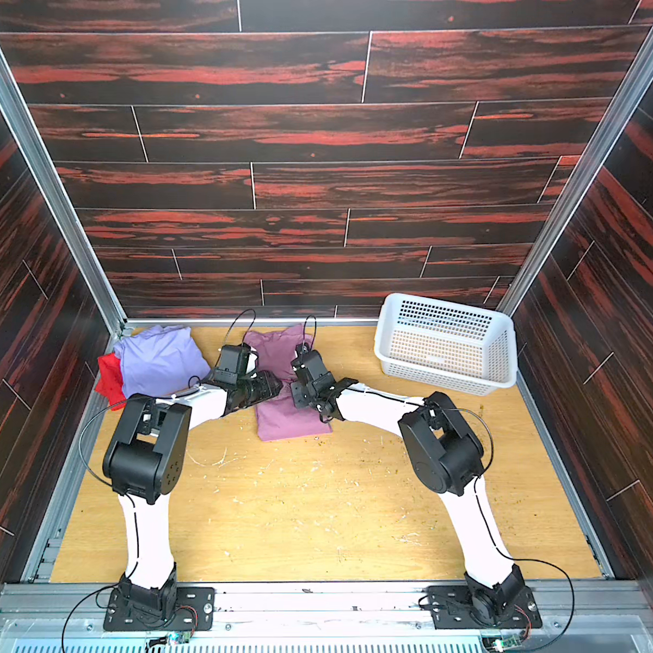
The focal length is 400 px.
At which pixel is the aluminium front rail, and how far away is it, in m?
(253, 617), 0.747 m
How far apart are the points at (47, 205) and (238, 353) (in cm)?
57.9
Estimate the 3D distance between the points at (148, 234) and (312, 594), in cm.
90.9
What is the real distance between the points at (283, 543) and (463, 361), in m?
0.693
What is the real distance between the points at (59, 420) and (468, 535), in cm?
92.1
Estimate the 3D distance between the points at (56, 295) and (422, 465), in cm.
89.4
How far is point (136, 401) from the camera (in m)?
0.571
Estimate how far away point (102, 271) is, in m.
1.114
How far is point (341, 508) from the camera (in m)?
0.878
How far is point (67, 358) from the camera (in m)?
0.995
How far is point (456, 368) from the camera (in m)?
1.110
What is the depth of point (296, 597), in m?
0.782
